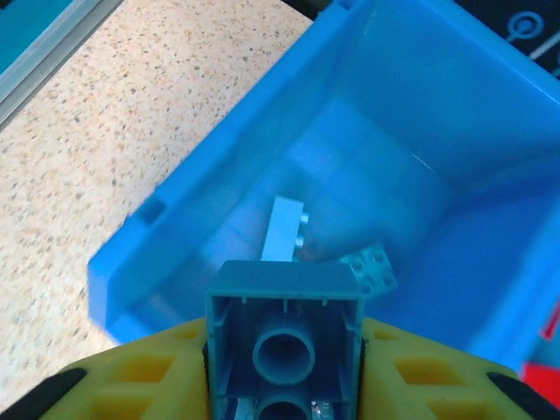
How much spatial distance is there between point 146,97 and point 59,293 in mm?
155

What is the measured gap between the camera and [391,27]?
189mm

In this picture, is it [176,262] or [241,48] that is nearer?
[176,262]

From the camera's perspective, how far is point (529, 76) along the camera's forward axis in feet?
0.540

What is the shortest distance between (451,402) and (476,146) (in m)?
0.199

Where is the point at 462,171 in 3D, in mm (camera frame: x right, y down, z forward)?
(130, -27, 241)

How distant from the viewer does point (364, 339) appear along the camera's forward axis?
0.247ft

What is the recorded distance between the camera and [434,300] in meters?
0.187

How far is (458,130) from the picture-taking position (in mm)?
216

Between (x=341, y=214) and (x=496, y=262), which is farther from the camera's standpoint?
(x=341, y=214)

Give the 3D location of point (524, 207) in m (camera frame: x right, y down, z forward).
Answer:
(0.126, -0.001, 0.174)

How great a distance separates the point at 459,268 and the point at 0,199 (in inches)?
12.03

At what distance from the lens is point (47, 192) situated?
0.798ft

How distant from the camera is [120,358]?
67 mm

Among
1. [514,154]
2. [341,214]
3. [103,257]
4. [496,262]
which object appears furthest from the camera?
[341,214]

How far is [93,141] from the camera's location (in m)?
0.253

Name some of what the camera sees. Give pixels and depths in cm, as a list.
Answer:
- light blue brick (284, 324): 7.0 cm

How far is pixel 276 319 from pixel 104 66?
0.272m
